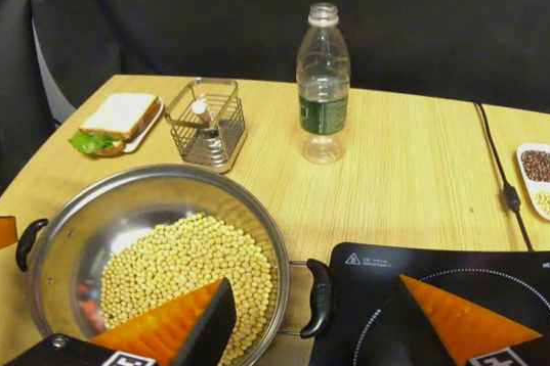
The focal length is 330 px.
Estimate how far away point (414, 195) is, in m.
0.39
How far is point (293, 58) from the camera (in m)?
0.66
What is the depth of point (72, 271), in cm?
24.0
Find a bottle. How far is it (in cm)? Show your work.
Pixel: (325, 56)
Edges: (297, 83), (348, 83)
Size in pixels = 348 - 297 = 51 px
Physical size ~ 5.7 cm
Distance = focal length * physical size / size in pixels = 330 * 5.7 / 51 = 36.9 cm
